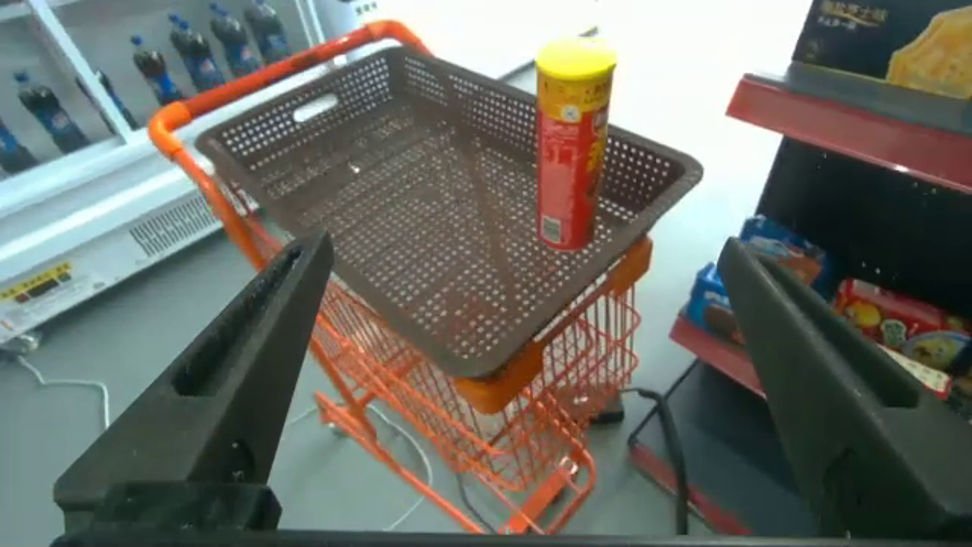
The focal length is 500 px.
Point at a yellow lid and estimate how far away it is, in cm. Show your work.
Location: (574, 58)
Opposite edges: (536, 58), (615, 58)
Size in the image = 615 - 536 = 79 px
Actual size: about 6.6 cm
Distance = focal length * actual size / size in the image = 500 * 6.6 / 79 = 41.8 cm
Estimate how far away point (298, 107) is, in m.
0.699
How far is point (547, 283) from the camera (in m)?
0.536
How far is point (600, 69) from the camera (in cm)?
40.6
